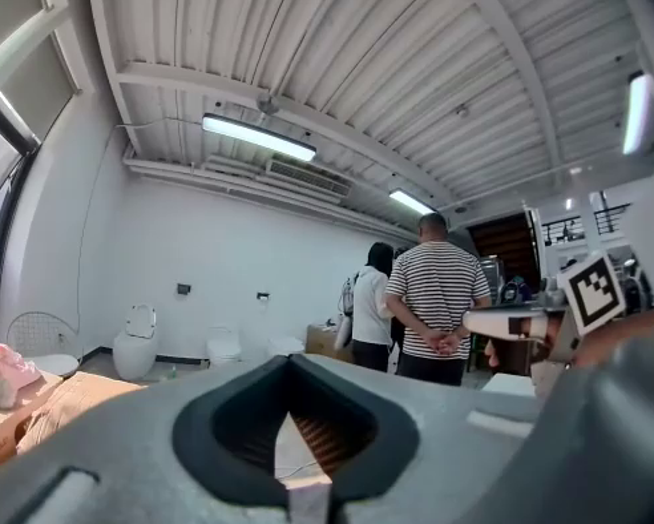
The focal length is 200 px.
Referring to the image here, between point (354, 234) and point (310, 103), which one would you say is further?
point (354, 234)

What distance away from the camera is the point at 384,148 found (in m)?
2.185

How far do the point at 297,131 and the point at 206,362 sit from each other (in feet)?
10.204

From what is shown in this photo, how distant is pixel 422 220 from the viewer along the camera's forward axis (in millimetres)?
1241

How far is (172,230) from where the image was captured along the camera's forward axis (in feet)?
7.208

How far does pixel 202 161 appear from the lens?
2.351m

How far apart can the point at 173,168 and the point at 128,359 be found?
229.6cm

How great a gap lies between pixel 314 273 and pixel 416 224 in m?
2.635

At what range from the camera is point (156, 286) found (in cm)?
200.7

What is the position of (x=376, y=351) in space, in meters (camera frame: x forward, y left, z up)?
(1.379, -0.368, -0.636)

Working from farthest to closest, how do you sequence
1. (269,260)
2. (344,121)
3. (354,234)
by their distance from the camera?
1. (354,234)
2. (269,260)
3. (344,121)

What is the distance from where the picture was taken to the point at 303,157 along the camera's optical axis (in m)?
1.975

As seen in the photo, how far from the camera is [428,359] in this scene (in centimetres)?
96.1

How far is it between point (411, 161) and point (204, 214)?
2.970 metres

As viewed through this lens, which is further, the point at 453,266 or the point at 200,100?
the point at 200,100

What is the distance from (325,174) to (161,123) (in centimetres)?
225.3

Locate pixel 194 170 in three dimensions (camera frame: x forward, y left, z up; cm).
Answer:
(202.6, 162.6, 116.4)

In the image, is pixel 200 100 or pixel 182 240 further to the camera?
pixel 182 240

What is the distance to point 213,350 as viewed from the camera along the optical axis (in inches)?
72.86

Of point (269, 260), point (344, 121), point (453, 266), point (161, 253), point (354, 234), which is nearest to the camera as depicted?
point (453, 266)

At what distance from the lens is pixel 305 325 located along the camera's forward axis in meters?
3.172

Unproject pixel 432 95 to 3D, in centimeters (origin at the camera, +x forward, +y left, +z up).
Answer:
(147.0, -105.3, 151.4)

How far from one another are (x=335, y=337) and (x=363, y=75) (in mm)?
2832
